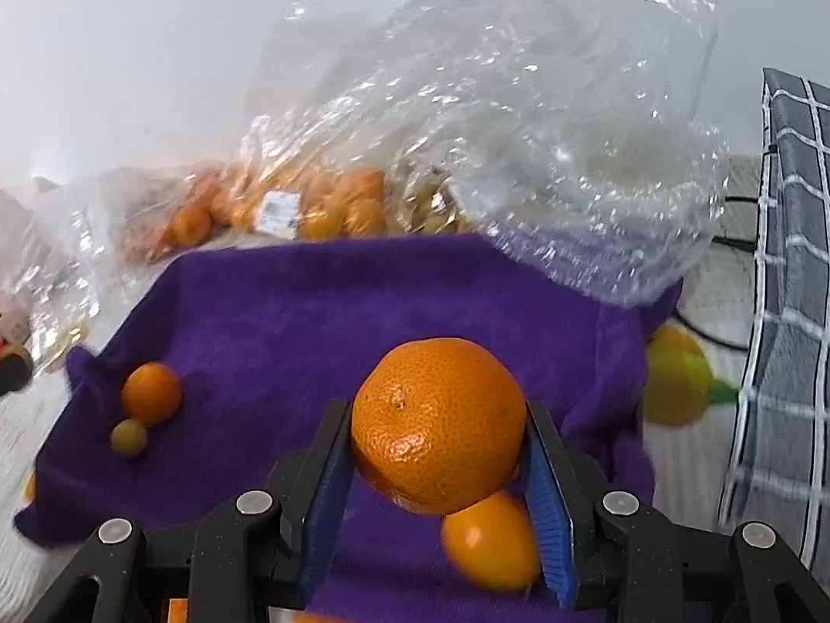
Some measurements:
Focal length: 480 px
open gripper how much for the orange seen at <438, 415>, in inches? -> 1.5in.
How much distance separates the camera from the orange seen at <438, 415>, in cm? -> 9.6cm.
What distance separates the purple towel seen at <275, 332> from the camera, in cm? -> 30.3cm.
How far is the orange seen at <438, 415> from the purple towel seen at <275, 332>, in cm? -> 23.3cm.
